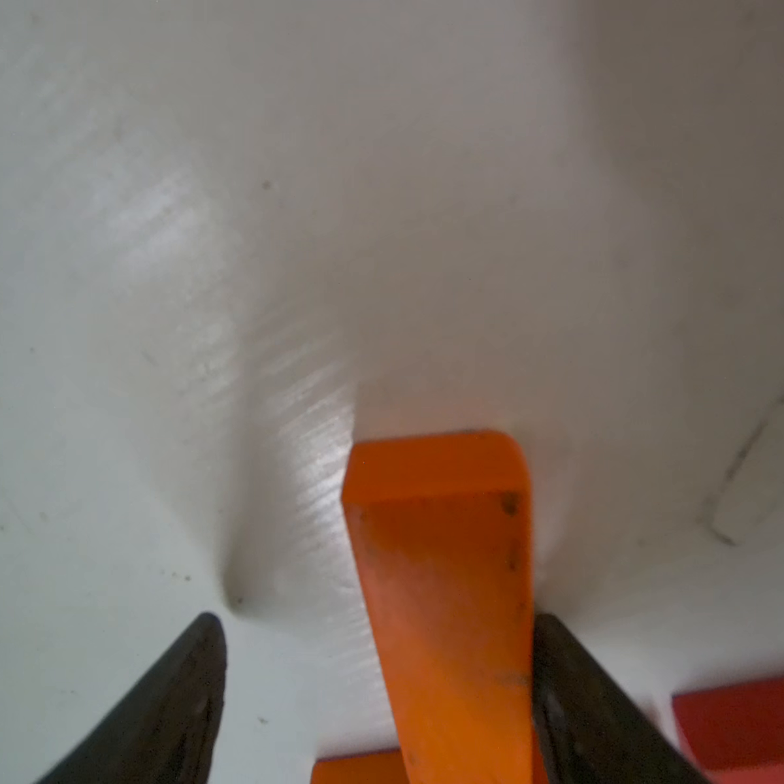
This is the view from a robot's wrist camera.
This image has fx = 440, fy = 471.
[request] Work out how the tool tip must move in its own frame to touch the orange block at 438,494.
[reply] 9 millimeters right, 47 millimeters up and 12 millimeters back to get there.
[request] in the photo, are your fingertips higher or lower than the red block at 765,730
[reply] The fingertips are higher in the photo.
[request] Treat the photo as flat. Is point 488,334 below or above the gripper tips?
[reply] Point 488,334 appears above the gripper tips in the photo.
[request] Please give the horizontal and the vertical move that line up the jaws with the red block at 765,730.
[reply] Slide 82 millimeters right and 14 millimeters down.
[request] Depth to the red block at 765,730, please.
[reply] About 92 millimeters from the camera.
